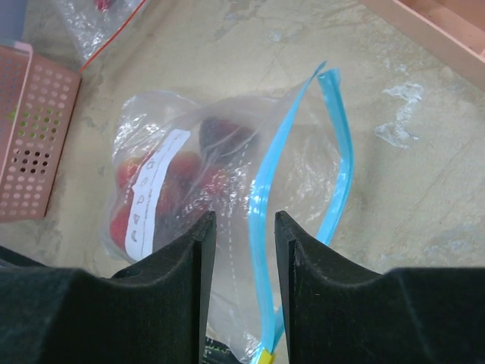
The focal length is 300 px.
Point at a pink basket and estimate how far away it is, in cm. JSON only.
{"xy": [38, 89], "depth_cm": 46.0}
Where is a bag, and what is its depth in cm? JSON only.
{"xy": [246, 158], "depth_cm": 20.2}
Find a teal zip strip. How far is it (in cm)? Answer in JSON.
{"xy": [329, 80], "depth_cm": 23.0}
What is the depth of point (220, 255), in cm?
21.0
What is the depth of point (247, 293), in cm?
21.3
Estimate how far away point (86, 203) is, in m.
0.48
